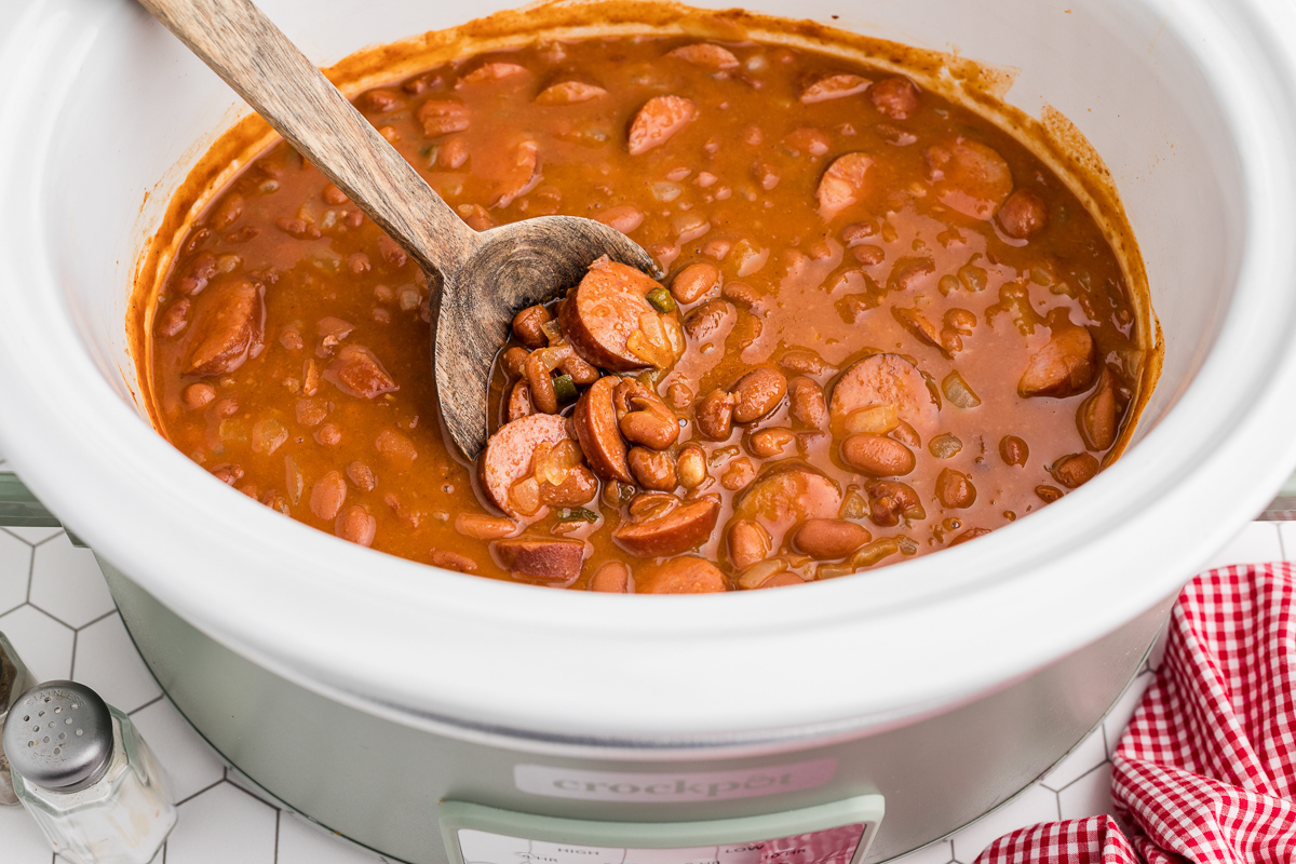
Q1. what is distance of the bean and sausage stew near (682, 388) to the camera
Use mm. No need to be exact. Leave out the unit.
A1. 442

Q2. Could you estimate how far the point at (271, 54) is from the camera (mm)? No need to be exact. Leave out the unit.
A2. 400

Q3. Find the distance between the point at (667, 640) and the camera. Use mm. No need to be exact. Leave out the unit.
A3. 319

